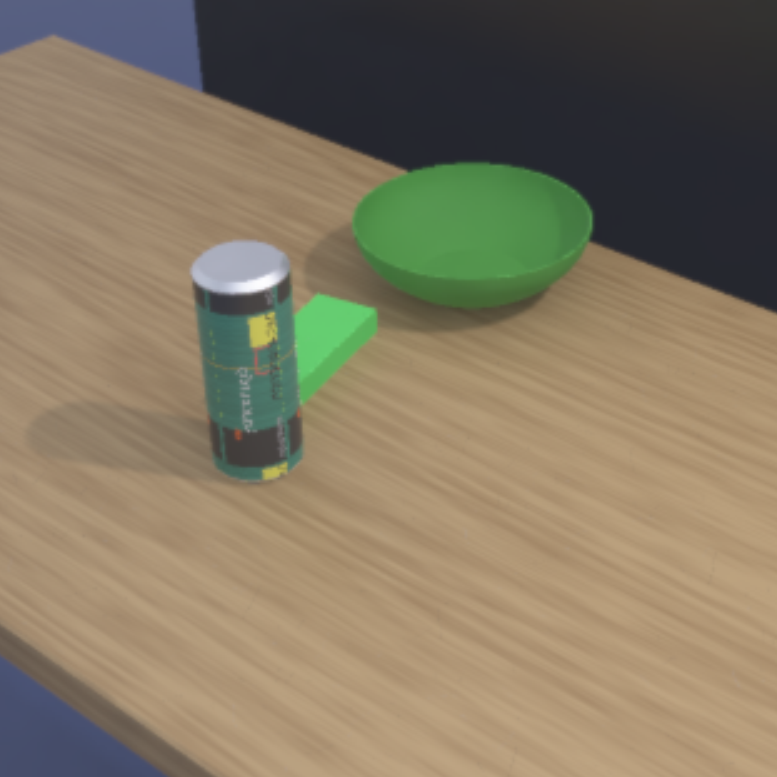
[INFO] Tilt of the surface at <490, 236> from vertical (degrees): 58 degrees
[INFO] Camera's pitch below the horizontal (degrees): 35 degrees
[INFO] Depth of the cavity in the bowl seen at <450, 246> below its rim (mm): 46 millimetres
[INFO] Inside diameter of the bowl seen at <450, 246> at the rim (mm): 159 millimetres
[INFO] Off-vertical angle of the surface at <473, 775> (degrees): 90 degrees
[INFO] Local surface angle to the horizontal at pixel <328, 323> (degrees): 0 degrees
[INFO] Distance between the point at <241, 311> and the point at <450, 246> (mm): 311 millimetres
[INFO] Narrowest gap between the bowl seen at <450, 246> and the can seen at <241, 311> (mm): 131 millimetres
